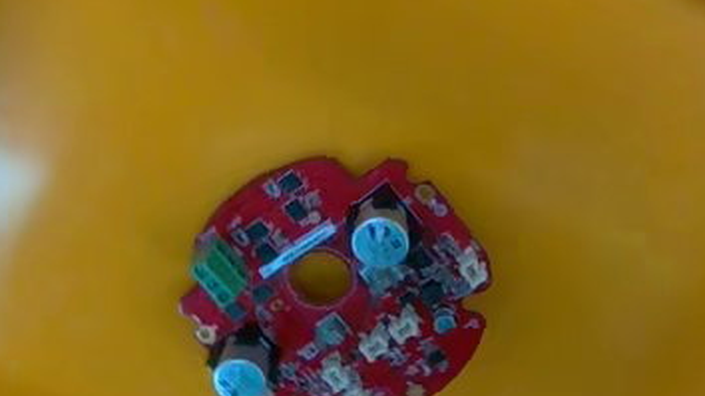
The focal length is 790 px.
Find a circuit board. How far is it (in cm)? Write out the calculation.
Position in the image: (393, 337)
Edges: (196, 285), (473, 293)
Size in pixels = sqrt((473 - 196)**2 + (293 - 285)**2) = 277 px
Physical size ~ 8.3 cm
Depth = focal length * physical size / size in pixels = 790 * 8.3 / 277 = 23.7 cm
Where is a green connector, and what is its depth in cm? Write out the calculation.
Position in the image: (214, 267)
Edges: (197, 250), (239, 292)
Size in pixels = sqrt((239 - 197)**2 + (292 - 250)**2) = 59 px
Physical size ~ 1.8 cm
Depth = focal length * physical size / size in pixels = 790 * 1.8 / 59 = 24.1 cm
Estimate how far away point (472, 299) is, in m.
0.26
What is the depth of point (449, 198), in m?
0.24
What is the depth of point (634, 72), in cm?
22.4
